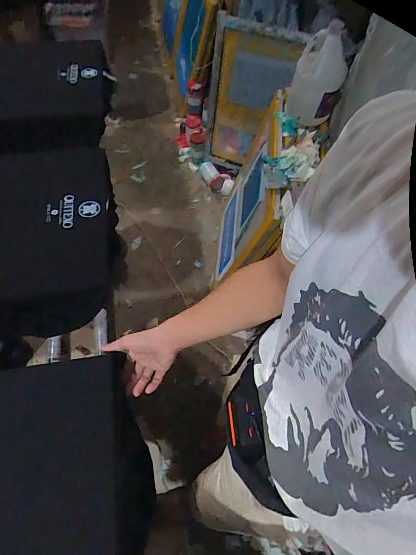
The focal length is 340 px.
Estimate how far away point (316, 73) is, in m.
1.025
